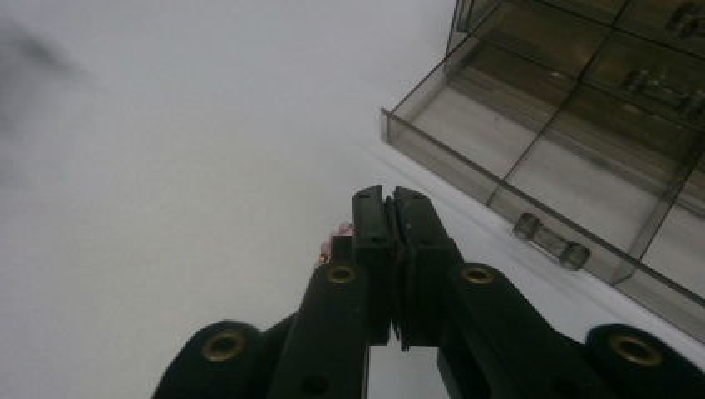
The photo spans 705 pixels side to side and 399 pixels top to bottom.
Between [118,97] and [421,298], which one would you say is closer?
[421,298]

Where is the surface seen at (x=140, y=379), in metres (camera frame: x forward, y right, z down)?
(0.175, -0.103, 0.089)

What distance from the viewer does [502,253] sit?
0.640ft

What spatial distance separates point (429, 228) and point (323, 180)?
0.147 m

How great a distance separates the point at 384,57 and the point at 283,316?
20.2 cm

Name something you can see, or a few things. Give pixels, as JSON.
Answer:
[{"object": "small clear handle", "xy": [551, 241]}]

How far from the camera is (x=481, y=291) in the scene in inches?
2.65

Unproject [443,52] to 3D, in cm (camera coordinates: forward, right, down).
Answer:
(27.6, 7.0, -11.2)

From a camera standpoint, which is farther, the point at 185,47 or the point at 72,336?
the point at 185,47

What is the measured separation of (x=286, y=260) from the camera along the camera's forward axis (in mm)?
201

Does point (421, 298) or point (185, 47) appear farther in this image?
point (185, 47)

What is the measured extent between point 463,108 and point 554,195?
8.1 cm

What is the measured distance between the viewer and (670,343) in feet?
0.551

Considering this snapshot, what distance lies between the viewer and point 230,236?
211 mm

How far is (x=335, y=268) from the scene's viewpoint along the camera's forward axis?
2.91 inches

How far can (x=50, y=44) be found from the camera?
313mm

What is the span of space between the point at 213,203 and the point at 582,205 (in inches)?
8.58

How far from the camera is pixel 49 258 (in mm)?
211
